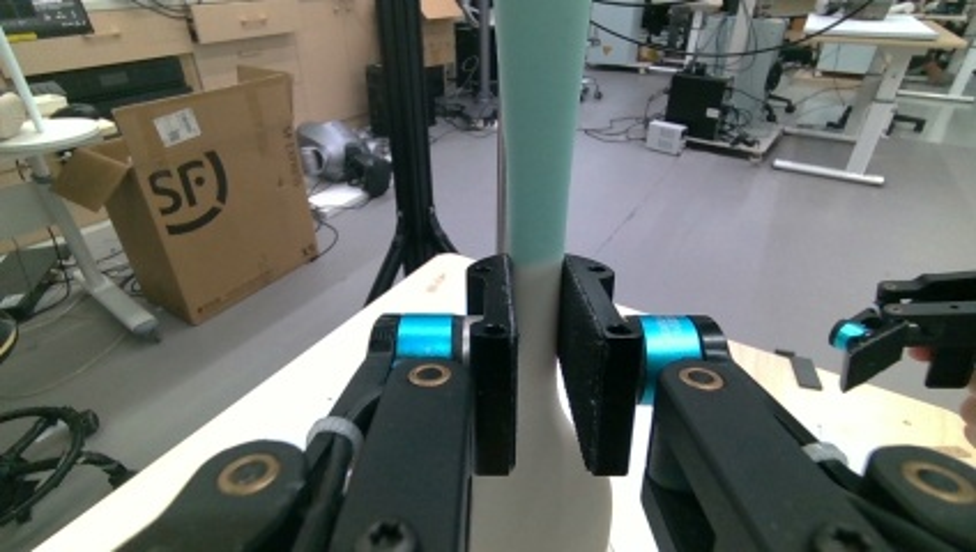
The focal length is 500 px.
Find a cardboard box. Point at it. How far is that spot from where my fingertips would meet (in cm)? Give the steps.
Where the fingertips would meet: pixel (530, 309), depth ≈ 11.4 cm
Cardboard box: pixel (194, 182), depth ≈ 142.7 cm
Forward = object depth - fingertip depth = 142.7 - 11.4 = 131.3 cm
Right of the fingertips ≈ -85.4 cm
Down from the fingertips ≈ -27.6 cm
Distance = √(forward² + right² + down²) = √(131.3² + (-85.4)² + (-27.6)²) = 159.0 cm
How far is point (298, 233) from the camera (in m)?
1.821
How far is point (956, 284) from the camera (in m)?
0.254
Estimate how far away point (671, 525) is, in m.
0.068
